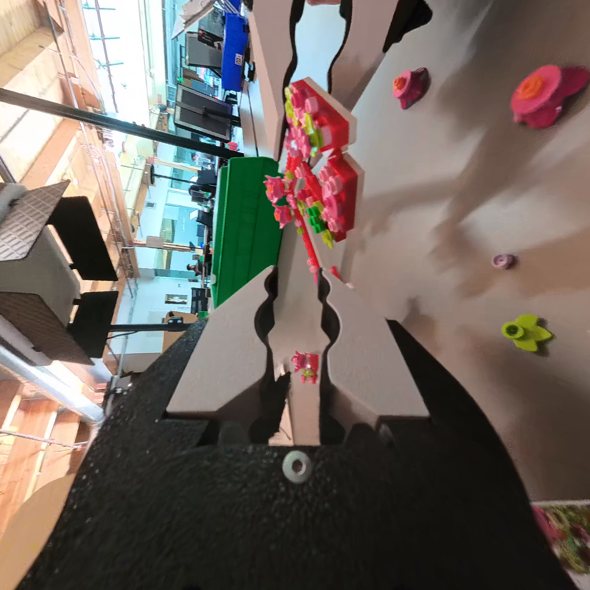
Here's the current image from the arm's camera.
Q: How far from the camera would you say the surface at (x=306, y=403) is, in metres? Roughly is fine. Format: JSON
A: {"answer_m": 0.31}
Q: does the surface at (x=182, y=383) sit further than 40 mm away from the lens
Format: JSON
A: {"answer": true}
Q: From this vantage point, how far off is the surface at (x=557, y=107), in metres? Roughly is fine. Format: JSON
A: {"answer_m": 0.10}
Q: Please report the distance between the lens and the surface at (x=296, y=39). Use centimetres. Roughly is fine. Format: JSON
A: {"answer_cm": 46}
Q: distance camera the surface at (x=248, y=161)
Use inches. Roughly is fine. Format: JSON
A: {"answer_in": 15}
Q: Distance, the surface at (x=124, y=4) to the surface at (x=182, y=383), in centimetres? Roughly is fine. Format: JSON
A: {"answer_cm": 694}
